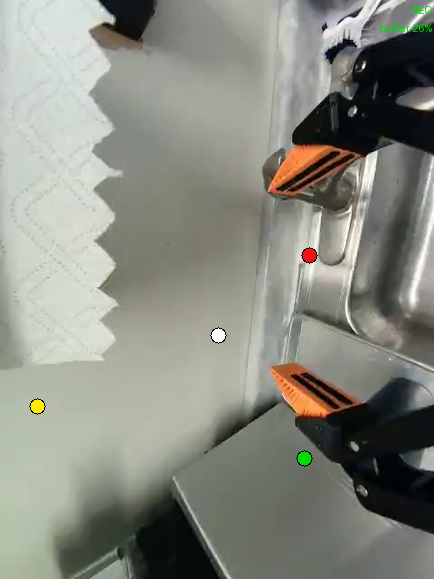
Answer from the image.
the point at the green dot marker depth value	40.2 centimeters
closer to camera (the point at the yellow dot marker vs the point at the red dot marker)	the point at the yellow dot marker
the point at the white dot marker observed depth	44.7 centimeters
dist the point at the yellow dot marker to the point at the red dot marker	52.1 centimeters
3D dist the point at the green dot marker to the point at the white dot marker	27.7 centimeters
